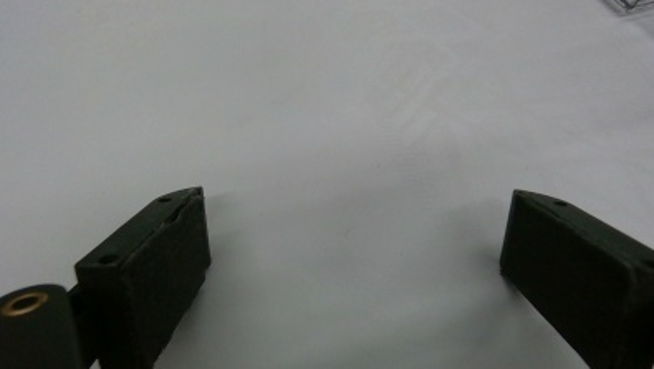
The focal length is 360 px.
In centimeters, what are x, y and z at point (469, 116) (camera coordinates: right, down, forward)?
(5.2, -2.5, 13.2)

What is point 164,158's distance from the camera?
0.405 ft

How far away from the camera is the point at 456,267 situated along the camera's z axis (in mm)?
106

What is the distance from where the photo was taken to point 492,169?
0.12 metres

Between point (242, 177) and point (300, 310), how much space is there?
4.7 centimetres

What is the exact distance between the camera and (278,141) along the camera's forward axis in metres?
0.13

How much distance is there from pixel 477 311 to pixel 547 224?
3.8cm

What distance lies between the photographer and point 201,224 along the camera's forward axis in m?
0.09

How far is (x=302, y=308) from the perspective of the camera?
0.330 feet

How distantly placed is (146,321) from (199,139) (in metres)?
0.08

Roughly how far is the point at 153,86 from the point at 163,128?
0.85 inches

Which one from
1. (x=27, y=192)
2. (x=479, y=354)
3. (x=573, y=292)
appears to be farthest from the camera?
(x=27, y=192)

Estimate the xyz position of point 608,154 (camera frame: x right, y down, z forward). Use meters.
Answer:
(0.096, -0.010, 0.124)

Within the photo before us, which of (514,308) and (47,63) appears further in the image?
(47,63)

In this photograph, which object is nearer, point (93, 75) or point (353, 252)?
point (353, 252)

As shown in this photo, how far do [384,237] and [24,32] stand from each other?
176mm

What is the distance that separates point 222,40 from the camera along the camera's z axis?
151 mm

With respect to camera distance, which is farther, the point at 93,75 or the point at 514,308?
the point at 93,75

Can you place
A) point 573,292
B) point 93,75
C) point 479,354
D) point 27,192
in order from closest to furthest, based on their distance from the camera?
point 573,292 < point 479,354 < point 27,192 < point 93,75

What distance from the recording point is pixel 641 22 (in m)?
0.15

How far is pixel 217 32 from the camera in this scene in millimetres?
153

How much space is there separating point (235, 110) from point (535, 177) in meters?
0.11

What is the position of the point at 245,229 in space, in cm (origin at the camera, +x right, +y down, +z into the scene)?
(-2.5, 1.4, 11.1)
